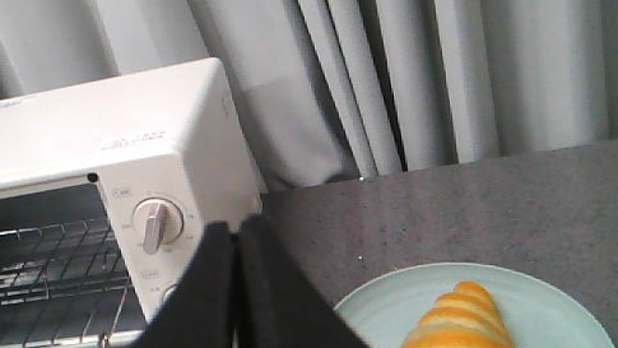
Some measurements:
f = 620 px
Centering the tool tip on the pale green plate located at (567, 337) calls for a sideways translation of 23.1 cm right.
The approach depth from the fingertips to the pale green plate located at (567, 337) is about 25.0 cm.
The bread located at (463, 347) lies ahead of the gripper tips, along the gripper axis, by 22.2 cm.
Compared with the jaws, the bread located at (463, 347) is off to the right.
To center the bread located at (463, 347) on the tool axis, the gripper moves 14.6 cm right and 22.4 cm down.
